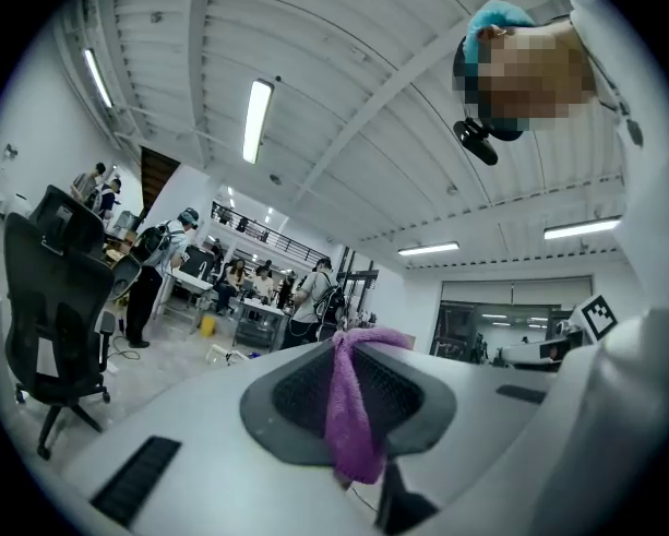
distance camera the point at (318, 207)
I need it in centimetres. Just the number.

315.2

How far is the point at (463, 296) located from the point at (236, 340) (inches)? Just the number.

196.8

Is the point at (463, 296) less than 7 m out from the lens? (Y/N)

Y.

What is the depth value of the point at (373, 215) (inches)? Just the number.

111.5

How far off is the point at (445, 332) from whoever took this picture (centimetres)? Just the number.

352.2

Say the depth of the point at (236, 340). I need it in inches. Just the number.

99.1

